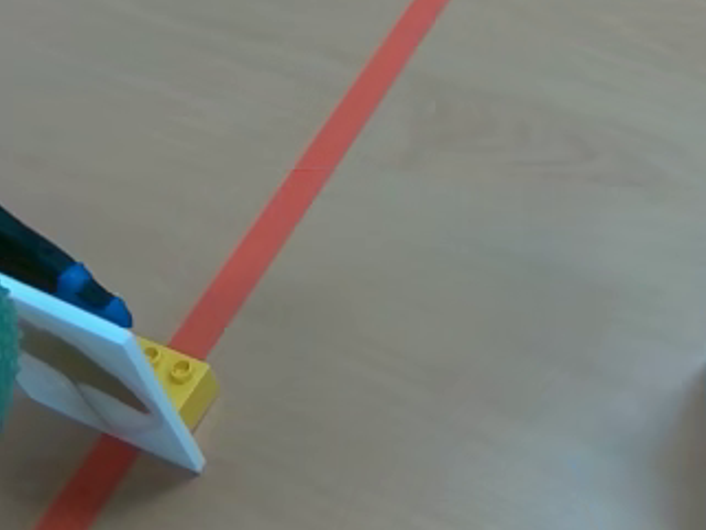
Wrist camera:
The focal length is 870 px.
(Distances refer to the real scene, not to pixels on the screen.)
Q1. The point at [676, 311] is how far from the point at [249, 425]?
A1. approx 0.192 m

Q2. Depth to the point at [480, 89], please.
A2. 0.465 m or so.

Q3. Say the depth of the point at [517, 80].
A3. It's about 0.465 m away.

